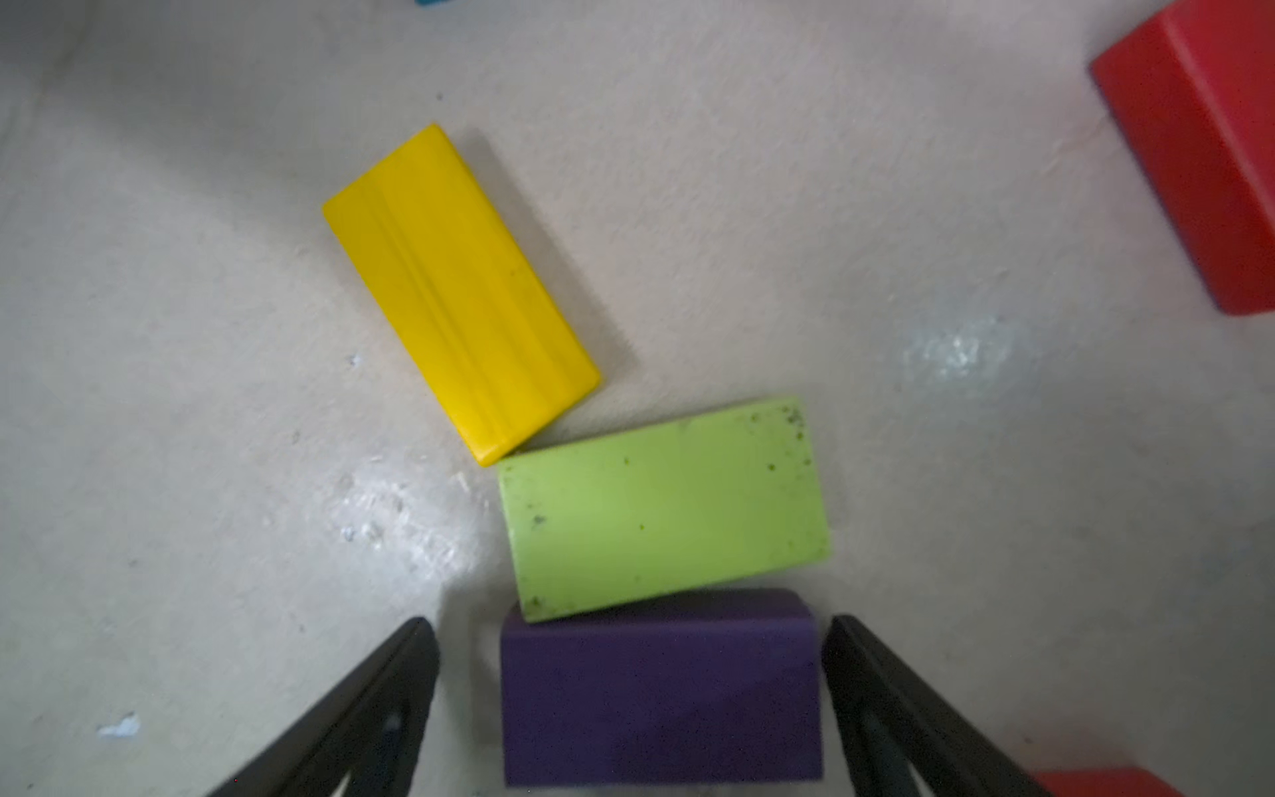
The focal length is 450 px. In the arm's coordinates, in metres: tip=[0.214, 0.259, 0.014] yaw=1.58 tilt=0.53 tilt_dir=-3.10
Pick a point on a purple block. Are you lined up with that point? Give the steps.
Purple block: pixel (666, 690)
Spot straight below the gripper: (633, 650)
Offset right in the picture ≈ 0.006 m
Offset up in the picture ≈ -0.004 m
Picture right, in the arm's axes = (cos(yaw), sin(yaw)) = (cos(1.58), sin(1.58)) = (-0.009, 1.000)
Picture up, in the arm's axes = (-sin(yaw), cos(yaw)) = (-1.000, -0.009)
Move = offset right × picture right + offset up × picture up = 0.006 × (-0.009, 1.000) + (-0.004) × (-1.000, -0.009) = (0.004, 0.006) m
Goal = tip + move = (0.214, 0.259) + (0.004, 0.006) = (0.218, 0.265) m
Length of the move = √(0.004² + 0.006²) = 0.007 m
Lined up (within 0.02 m)? 0.007 < 0.02, so yes
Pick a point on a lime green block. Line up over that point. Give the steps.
Lime green block: pixel (657, 510)
Spot straight below the gripper: (633, 650)
Offset right in the picture ≈ 0.004 m
Offset up in the picture ≈ 0.029 m
Picture right, in the arm's axes = (cos(yaw), sin(yaw)) = (cos(1.58), sin(1.58)) = (-0.009, 1.000)
Picture up, in the arm's axes = (-sin(yaw), cos(yaw)) = (-1.000, -0.009)
Move = offset right × picture right + offset up × picture up = 0.004 × (-0.009, 1.000) + 0.029 × (-1.000, -0.009) = (-0.029, 0.004) m
Goal = tip + move = (0.214, 0.259) + (-0.029, 0.004) = (0.185, 0.263) m
Length of the move = √((-0.029)² + 0.004²) = 0.029 m
Already lined up (within 0.02 m)? 0.029 ≥ 0.02, so no
